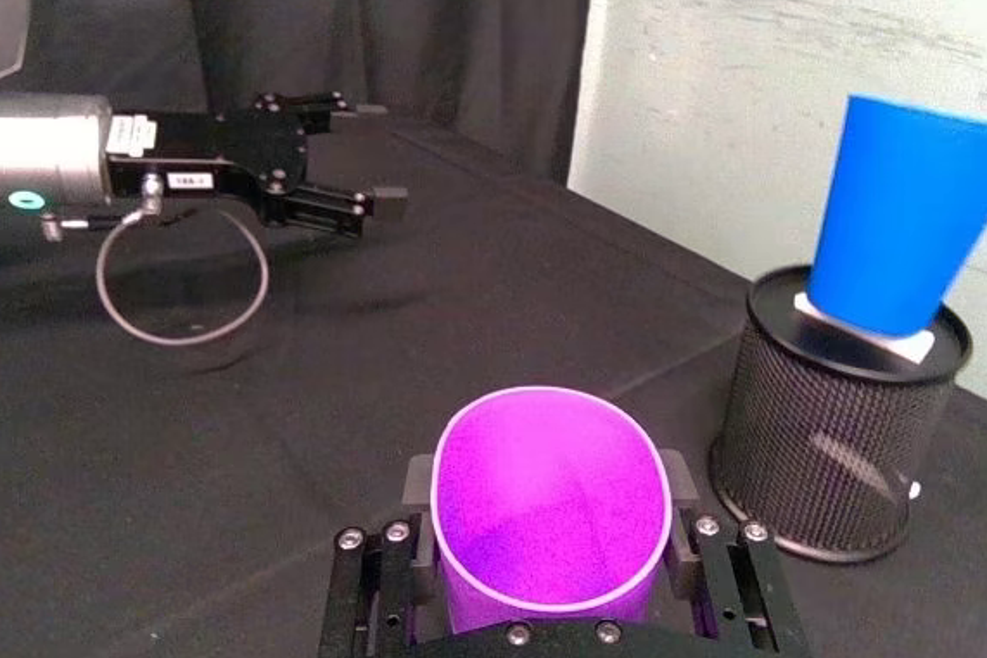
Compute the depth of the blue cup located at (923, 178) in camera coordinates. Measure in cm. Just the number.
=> 22.9
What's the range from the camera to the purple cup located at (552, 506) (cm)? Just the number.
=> 17.0
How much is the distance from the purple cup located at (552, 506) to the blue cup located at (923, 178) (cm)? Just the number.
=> 16.9
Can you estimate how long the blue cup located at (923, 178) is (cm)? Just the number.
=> 8.2
